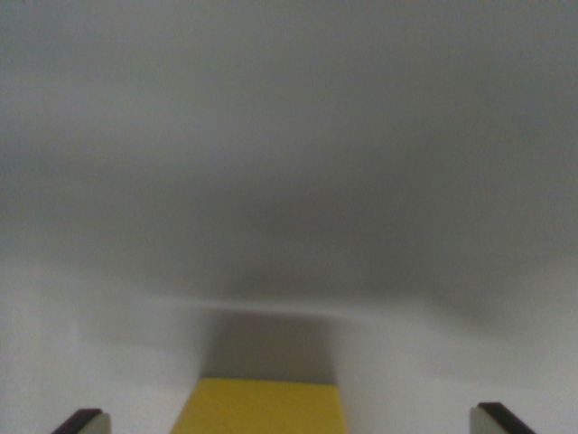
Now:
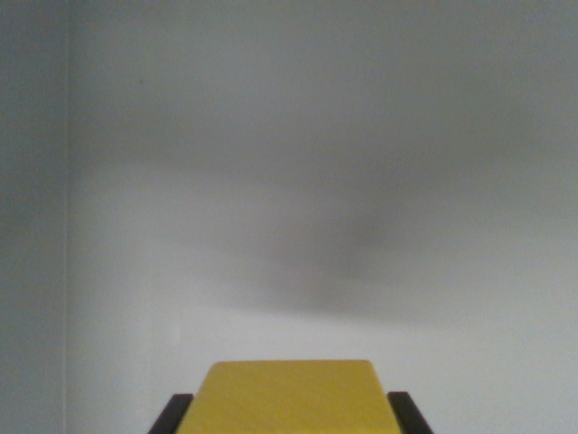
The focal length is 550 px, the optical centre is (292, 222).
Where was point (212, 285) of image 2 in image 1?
[122, 276]
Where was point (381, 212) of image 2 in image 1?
[341, 183]
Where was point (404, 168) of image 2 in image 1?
[370, 125]
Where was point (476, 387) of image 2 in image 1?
[463, 409]
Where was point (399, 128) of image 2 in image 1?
[364, 72]
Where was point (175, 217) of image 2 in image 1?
[72, 188]
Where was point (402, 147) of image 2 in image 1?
[367, 98]
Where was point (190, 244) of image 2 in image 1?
[91, 223]
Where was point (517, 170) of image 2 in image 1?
[517, 128]
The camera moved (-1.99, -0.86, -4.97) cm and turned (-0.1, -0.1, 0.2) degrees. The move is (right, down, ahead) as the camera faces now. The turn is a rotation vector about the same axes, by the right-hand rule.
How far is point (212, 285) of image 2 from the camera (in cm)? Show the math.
Same point in image 1: (122, 276)
Lens distortion: small
Corrected for the turn = (122, 276) rotated by (0.1, 0.1, -0.2) degrees = (123, 276)
Disparity in x = 123 − 212 = -89 px
Pixels from centre = 123 − 292 = -169 px
Depth = (focal length × move right − pixels from centre × move ahead) ÷ disparity = (550 × (-1.99) − (-169) × (-4.97)) ÷ (-89) = (-1094.5 − 839.93) ÷ (-89) = -1934.43 ÷ (-89) = 21.7 cm
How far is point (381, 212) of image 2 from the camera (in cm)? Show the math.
Same point in image 1: (341, 183)
Lens distortion: small
Corrected for the turn = (341, 183) rotated by (0.1, 0.1, -0.2) degrees = (342, 182)
Disparity in x = 342 − 381 = -39 px
Pixels from centre = 342 − 292 = 50 px
Depth = (focal length × move right − pixels from centre × move ahead) ÷ disparity = (550 × (-1.99) − 50 × (-4.97)) ÷ (-39) = (-1094.5 − (-248.5)) ÷ (-39) = -846 ÷ (-39) = 21.7 cm
